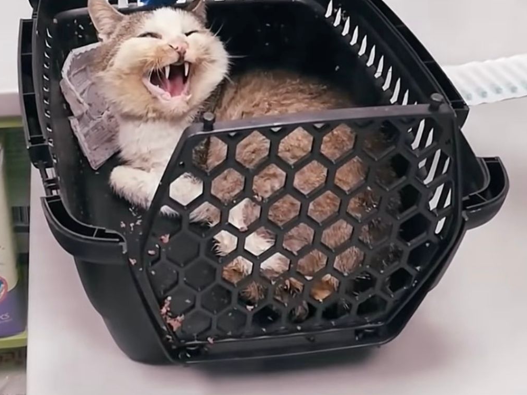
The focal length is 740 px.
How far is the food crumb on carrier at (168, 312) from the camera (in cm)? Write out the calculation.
Endpoints: (163, 302), (180, 327)
Physical size ~ 2.6 cm
Size in the image = sqrt((180 - 163)**2 + (327 - 302)**2) = 30 px
Distance from the camera = focal length * physical size / size in the image = 740 * 2.6 / 30 = 64.1 cm
